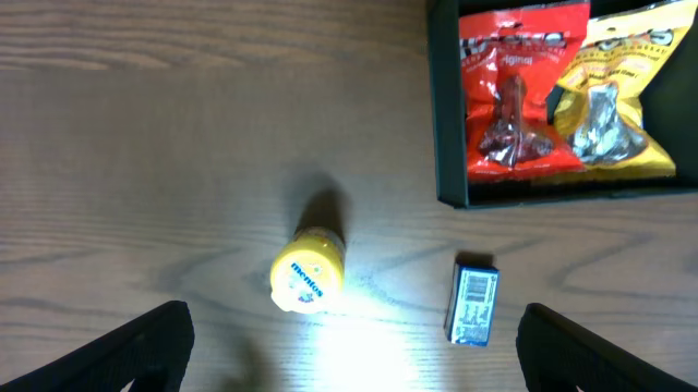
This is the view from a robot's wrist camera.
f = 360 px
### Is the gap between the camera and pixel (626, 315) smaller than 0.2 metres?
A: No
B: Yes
A

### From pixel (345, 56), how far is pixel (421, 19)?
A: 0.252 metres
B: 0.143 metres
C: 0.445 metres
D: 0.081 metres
D

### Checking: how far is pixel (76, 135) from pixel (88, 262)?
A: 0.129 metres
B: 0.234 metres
A

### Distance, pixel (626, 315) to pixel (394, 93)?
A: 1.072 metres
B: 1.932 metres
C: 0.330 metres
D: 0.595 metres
C

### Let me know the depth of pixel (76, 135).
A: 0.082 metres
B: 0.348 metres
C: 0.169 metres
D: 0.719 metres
B

